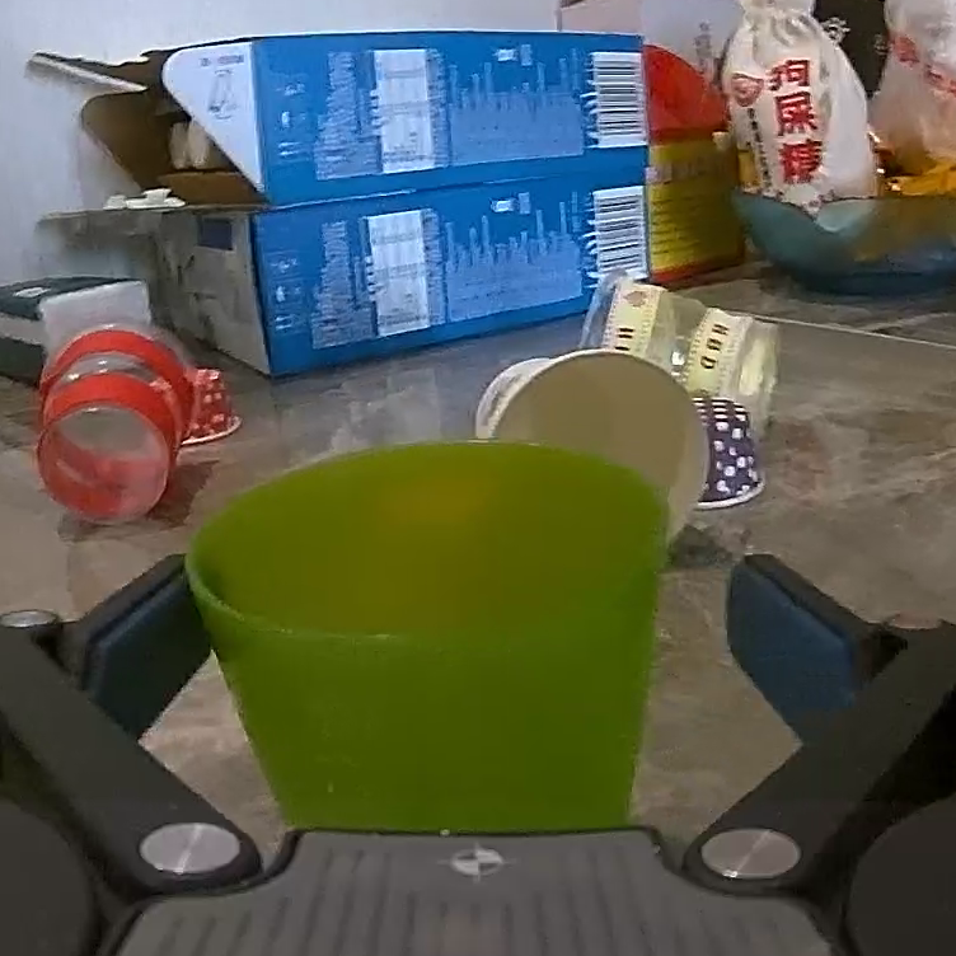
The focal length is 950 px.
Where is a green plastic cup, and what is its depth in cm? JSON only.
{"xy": [471, 680], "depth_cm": 11.1}
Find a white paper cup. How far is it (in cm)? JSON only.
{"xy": [605, 404], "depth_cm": 28.7}
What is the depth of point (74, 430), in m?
0.351
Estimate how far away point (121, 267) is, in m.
0.744
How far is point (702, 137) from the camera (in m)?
0.781
